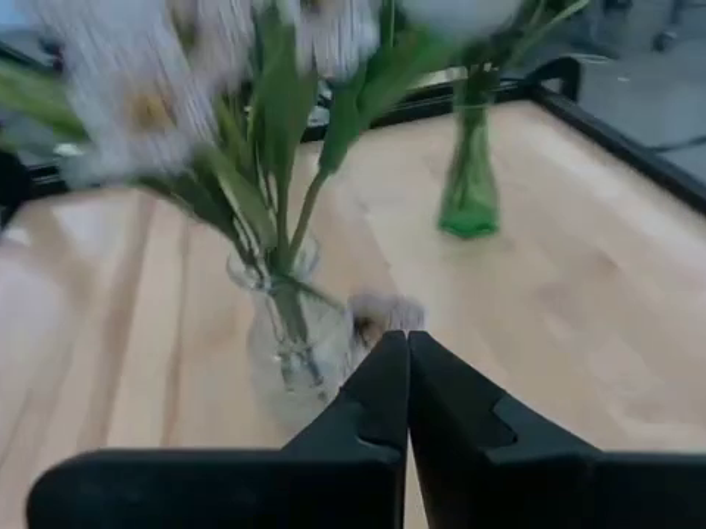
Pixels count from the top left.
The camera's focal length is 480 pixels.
(1) Out of pixel (515,431) and pixel (475,112), which one is the farther away?
(A) pixel (475,112) (B) pixel (515,431)
Solution: (A) pixel (475,112)
(2) Depth reading at pixel (578,187)?
(A) 95 centimetres (B) 27 centimetres (C) 51 centimetres
Solution: (C) 51 centimetres
(3) how far pixel (133,378) from pixel (578,187)
(A) 72 centimetres (B) 47 centimetres (C) 31 centimetres (D) 110 centimetres
Solution: (B) 47 centimetres
(4) What's the distance from my viewpoint to pixel (133,378)?
(A) 37 centimetres (B) 58 centimetres (C) 89 centimetres
Solution: (A) 37 centimetres
(5) i need the depth for pixel (181,321)
(A) 27 centimetres (B) 42 centimetres
Solution: (B) 42 centimetres
(6) Tell me the distance between pixel (181,321) and pixel (515,431).
(A) 39 centimetres (B) 56 centimetres
Solution: (A) 39 centimetres
